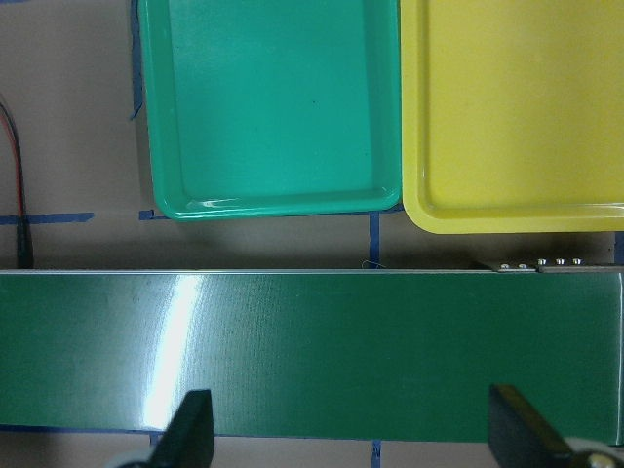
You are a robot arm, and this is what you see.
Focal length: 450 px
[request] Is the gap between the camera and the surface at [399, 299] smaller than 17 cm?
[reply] no
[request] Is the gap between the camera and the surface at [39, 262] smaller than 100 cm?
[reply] yes
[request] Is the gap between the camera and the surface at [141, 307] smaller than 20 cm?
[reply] no
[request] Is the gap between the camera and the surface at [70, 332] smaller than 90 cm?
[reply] yes
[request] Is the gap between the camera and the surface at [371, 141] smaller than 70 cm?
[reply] yes
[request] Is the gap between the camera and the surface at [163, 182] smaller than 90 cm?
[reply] yes
